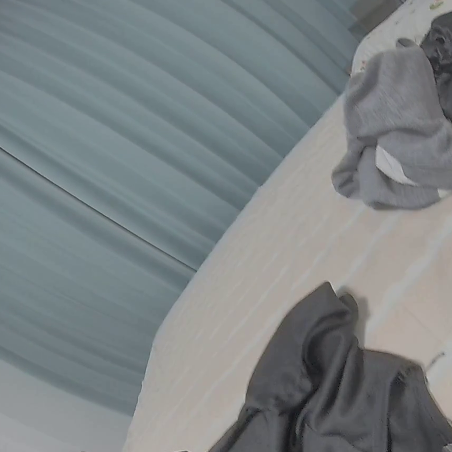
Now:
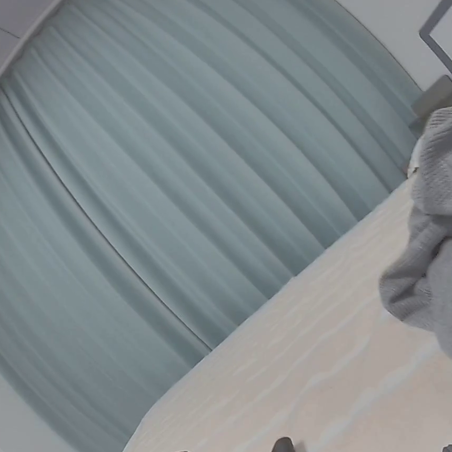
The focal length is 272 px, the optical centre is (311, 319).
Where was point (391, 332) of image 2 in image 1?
[343, 204]
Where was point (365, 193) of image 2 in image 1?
[311, 95]
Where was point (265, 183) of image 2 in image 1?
[214, 103]
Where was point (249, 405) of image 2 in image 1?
[260, 275]
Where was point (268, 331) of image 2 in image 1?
[253, 230]
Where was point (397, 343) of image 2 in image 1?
[346, 209]
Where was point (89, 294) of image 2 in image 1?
[66, 252]
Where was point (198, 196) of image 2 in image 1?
[150, 128]
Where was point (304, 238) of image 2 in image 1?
[258, 147]
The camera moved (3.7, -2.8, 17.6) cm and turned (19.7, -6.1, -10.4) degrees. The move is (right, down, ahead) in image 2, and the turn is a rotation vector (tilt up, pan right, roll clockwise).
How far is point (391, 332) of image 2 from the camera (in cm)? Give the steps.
Same point in image 1: (343, 204)
Lens distortion: too large to triangulate
Estimated depth ≈ 22.8 cm
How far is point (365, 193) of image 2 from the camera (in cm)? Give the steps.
Same point in image 1: (311, 95)
Lens distortion: too large to triangulate
Estimated depth ≈ 118.8 cm
